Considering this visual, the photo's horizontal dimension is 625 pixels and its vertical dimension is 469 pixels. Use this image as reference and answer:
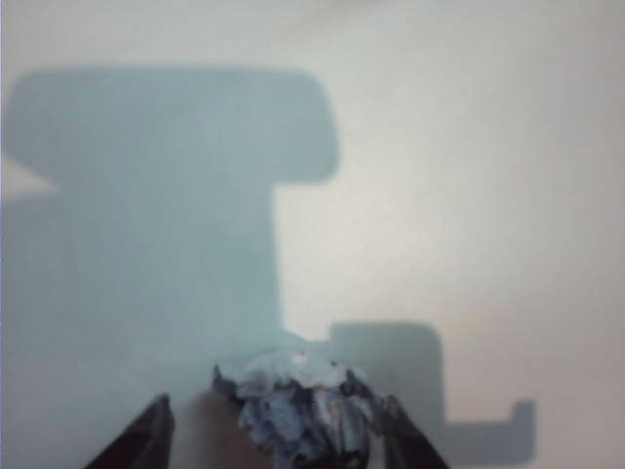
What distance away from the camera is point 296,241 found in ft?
0.395

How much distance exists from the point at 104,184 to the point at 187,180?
21 millimetres

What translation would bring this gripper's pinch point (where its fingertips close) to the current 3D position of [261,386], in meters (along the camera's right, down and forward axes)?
(-0.005, -0.001, 0.014)

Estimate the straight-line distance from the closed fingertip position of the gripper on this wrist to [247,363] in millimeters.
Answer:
25

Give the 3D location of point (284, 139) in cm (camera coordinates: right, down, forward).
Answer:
(-1.0, -2.6, 11.7)

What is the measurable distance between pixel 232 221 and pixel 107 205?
0.033m

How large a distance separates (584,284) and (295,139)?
9.0 centimetres

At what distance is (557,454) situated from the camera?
129 mm

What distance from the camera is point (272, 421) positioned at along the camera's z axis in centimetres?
10.4

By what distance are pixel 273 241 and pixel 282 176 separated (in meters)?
0.018

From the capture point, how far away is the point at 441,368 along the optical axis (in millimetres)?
126

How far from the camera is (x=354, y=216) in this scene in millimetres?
120

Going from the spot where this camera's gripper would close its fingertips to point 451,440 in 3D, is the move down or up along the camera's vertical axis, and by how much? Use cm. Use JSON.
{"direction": "down", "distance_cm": 2.1}

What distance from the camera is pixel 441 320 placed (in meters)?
0.124

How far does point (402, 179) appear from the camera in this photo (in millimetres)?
119

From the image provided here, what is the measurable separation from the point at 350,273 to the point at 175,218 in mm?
49

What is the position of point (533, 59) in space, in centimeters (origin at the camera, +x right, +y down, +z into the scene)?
(5.6, -4.6, 11.7)

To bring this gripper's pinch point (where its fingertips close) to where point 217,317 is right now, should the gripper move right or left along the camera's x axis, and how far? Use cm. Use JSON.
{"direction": "left", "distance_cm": 1.9}

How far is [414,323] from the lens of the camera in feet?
0.407

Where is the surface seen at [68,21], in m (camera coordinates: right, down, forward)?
(-0.064, -0.054, 0.112)

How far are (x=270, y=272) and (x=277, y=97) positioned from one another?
4.7 cm

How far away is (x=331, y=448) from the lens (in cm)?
10.1
